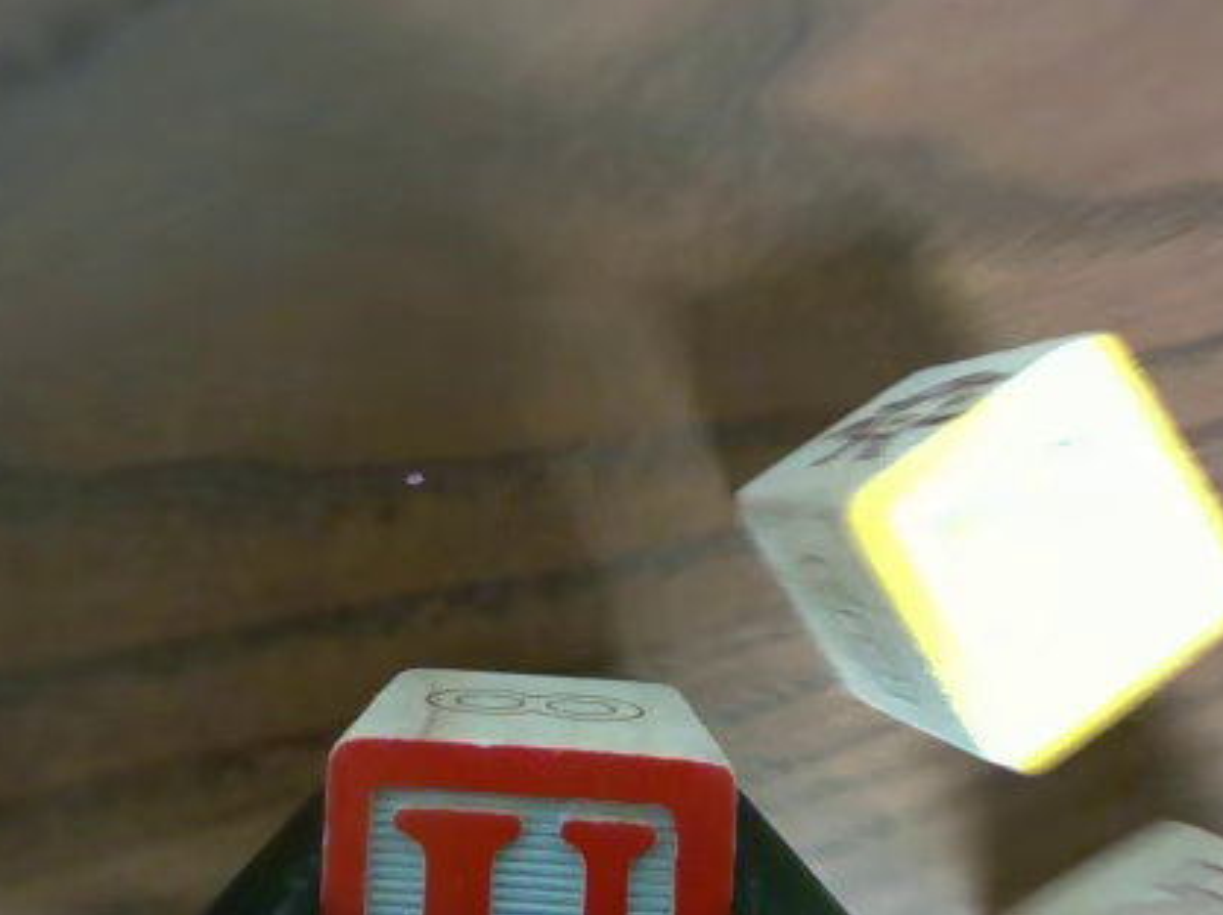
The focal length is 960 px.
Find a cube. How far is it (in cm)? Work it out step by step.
Pixel: (532, 793)
Endpoints: (327, 850), (731, 850)
Size in pixels = 731 − 327 = 404 px
Actual size ≈ 3.0 cm
Depth = focal length × actual size ÷ size in pixels = 960 × 3.0 ÷ 404 = 7.1 cm
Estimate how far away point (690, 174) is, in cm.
11.5
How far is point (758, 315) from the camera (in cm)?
11.6
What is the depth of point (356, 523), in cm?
11.1
